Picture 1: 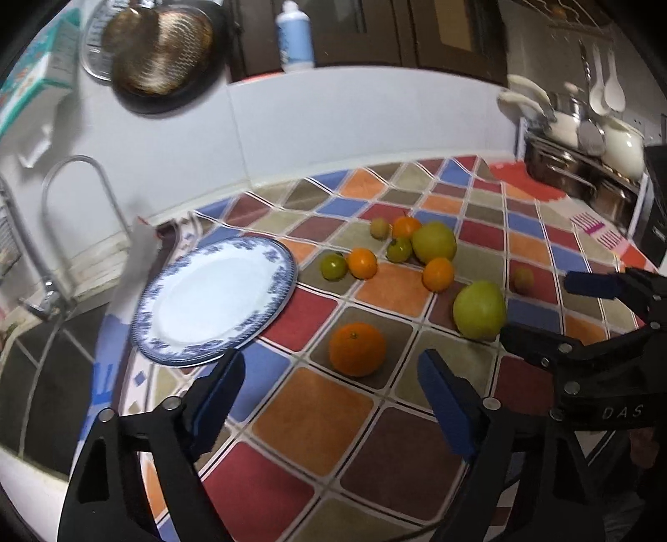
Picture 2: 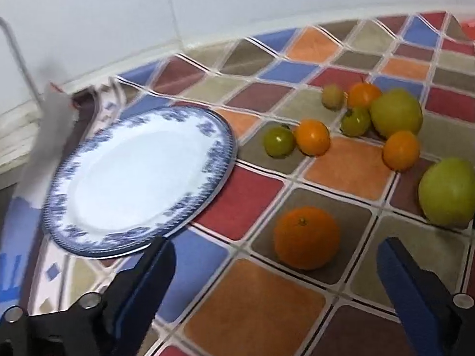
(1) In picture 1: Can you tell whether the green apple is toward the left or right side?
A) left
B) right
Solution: B
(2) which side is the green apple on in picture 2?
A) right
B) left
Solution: A
